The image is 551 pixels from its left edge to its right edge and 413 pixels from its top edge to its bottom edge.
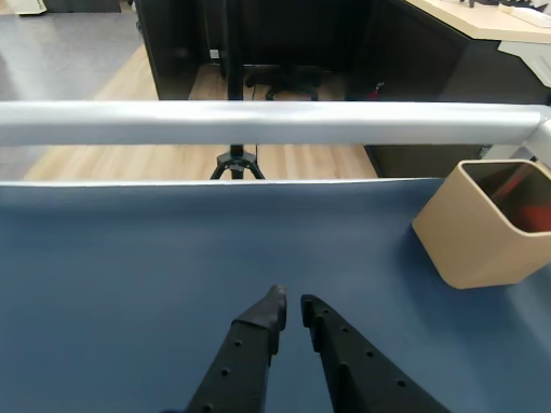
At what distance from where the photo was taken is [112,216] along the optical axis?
25.8 centimetres

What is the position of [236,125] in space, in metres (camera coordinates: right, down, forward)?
(-0.039, -0.079, 0.256)

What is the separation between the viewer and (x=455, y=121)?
0.903 ft

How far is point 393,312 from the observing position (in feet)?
0.759

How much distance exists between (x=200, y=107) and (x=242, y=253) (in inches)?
5.88

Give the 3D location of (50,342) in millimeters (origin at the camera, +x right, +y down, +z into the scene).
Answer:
(-174, 105, 192)

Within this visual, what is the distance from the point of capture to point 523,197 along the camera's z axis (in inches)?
9.62

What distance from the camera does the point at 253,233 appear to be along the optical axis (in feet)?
0.855

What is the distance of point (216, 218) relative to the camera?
0.267m

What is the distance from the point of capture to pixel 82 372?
18.5 cm

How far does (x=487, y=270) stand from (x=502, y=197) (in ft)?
0.268

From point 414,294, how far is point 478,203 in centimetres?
9.0

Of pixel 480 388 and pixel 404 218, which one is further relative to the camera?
pixel 404 218

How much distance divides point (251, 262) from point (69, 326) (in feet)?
0.504

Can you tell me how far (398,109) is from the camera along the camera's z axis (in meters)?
0.277

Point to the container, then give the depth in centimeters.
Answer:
[475,235], 21.6 centimeters
